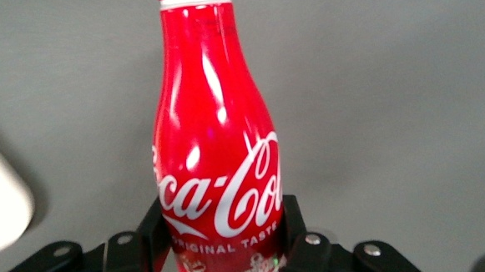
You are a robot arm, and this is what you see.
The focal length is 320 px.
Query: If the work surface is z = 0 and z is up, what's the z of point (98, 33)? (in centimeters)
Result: 0.0 centimeters
